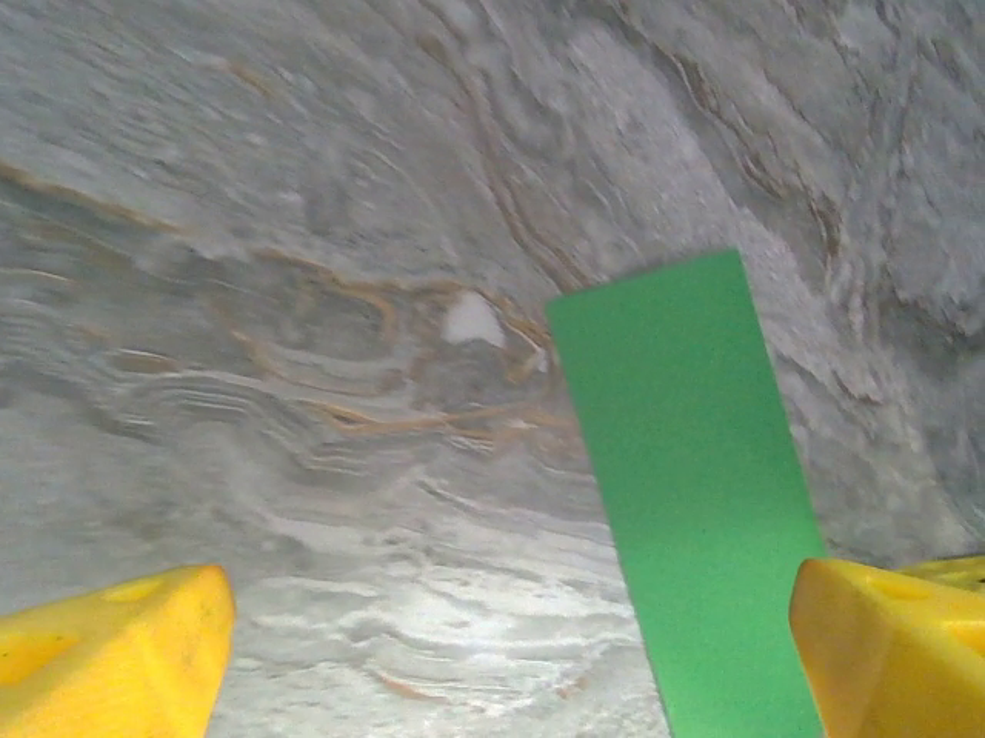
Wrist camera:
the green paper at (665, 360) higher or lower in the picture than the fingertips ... higher
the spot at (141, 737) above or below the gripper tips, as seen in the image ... below
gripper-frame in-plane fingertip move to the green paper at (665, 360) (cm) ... right: 6.1, down: 2.6
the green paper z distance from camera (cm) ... 23.4
